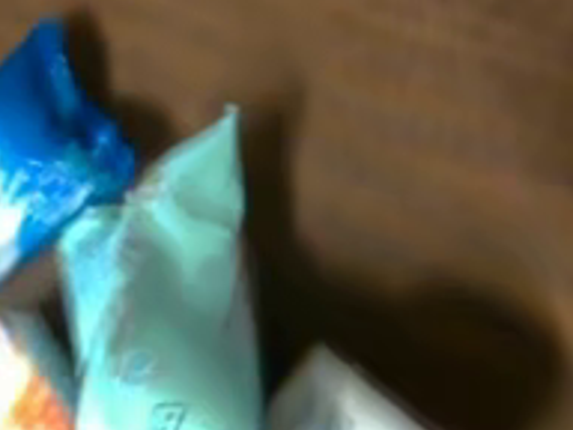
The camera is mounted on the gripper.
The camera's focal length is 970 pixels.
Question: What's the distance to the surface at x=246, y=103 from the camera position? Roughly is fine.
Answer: Around 30 cm.

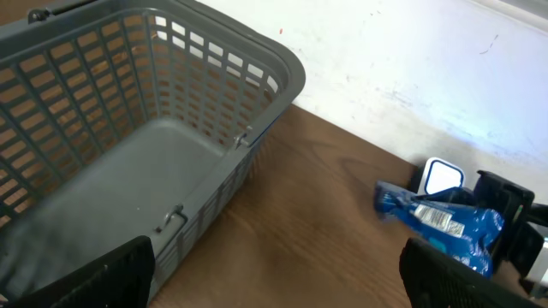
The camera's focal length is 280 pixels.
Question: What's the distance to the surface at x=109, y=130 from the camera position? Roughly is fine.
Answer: Around 48 cm.

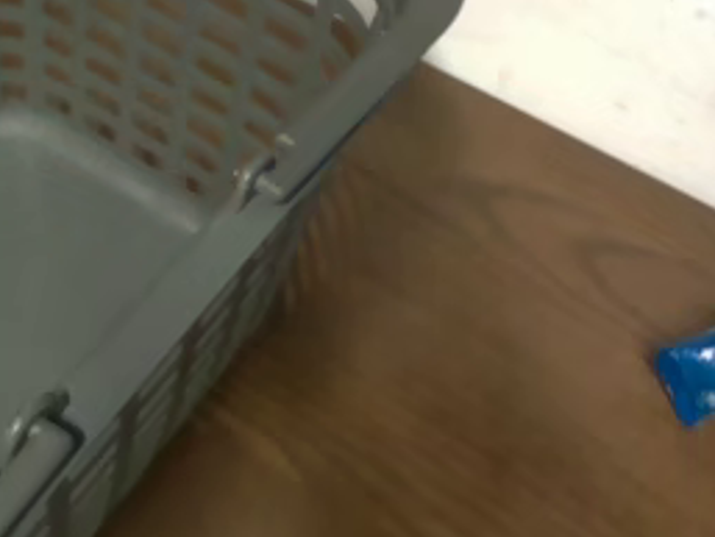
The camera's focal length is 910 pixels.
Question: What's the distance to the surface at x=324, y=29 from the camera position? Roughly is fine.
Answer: Around 41 cm.

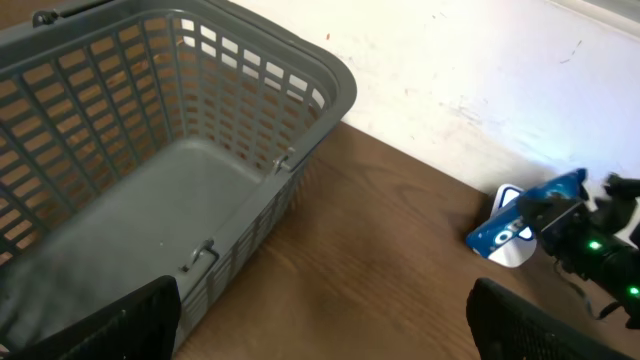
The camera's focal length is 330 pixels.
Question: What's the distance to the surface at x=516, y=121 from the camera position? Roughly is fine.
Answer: Around 56 cm.

